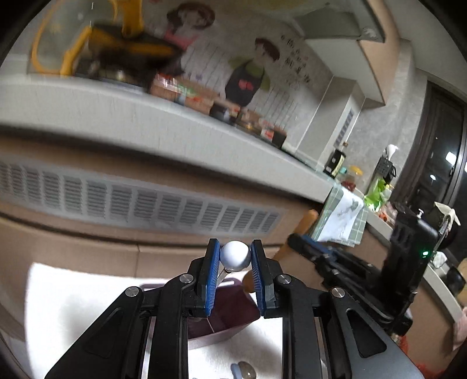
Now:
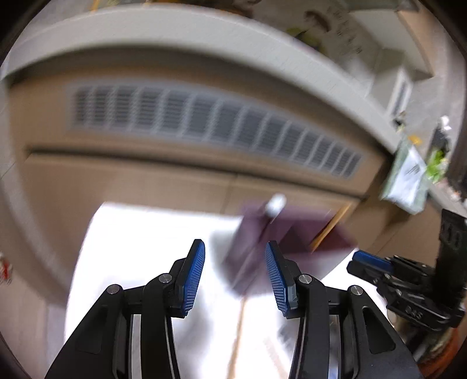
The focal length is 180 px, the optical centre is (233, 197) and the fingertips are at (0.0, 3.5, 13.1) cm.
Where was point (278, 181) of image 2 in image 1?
[181, 246]
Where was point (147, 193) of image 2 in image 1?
[67, 258]
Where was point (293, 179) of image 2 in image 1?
[200, 243]
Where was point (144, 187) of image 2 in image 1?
[64, 253]
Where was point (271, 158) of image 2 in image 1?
[173, 229]
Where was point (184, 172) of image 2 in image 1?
[94, 243]
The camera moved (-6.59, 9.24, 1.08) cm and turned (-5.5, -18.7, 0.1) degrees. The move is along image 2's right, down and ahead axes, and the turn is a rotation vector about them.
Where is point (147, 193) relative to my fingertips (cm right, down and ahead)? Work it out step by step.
In image 1: (67, 258)
Lens distortion: too large to triangulate
Depth ~ 28.6 cm
Right of the camera ~ -15.0 cm
Down from the camera ~ -0.6 cm
Offset = (right, down, depth) - fingertips = (-15.0, -0.6, 28.6) - (0.0, 3.5, 13.1) = (-15.0, -4.1, 15.5) cm
Between the fingers? no
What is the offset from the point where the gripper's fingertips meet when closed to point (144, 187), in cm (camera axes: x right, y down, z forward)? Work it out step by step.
In image 1: (64, 253)
Lens distortion: too large to triangulate
Depth ~ 27.7 cm
Right of the camera ~ -15.1 cm
Down from the camera ~ -1.8 cm
Offset = (right, down, depth) - fingertips = (-15.1, -1.8, 27.7) - (0.0, 3.5, 13.1) = (-15.1, -5.3, 14.6) cm
Between the fingers? no
